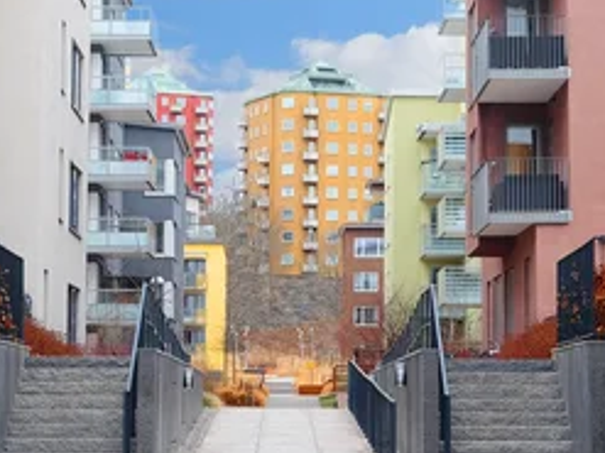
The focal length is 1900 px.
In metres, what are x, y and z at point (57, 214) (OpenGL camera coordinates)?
(-5.25, 0.26, -40.71)

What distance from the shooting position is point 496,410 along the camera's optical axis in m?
21.9

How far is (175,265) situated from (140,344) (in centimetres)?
4735

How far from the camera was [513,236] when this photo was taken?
40.2 metres

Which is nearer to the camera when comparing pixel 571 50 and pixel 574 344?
pixel 574 344

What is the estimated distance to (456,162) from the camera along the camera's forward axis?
210 ft

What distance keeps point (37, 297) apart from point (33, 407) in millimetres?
16957

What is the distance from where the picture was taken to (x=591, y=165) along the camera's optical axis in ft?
119

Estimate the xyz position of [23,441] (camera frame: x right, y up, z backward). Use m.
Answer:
(-3.04, -2.35, -20.81)

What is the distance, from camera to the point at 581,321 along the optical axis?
21407 mm

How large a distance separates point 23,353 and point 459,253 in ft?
145

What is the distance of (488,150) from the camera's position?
39653 millimetres

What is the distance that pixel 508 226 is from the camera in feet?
125

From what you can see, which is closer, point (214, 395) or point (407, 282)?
point (214, 395)

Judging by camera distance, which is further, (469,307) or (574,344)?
(469,307)

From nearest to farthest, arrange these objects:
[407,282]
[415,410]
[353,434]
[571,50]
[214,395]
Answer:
[415,410], [353,434], [571,50], [214,395], [407,282]

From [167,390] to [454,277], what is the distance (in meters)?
36.9

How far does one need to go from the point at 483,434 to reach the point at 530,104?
749 inches

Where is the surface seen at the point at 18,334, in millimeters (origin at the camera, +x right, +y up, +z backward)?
(-3352, -1271, -22457)

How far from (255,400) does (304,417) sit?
10.6 m

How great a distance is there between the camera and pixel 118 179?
5512cm

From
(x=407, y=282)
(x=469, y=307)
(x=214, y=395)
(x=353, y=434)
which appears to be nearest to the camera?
(x=353, y=434)

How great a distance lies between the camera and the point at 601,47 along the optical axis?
3628 cm
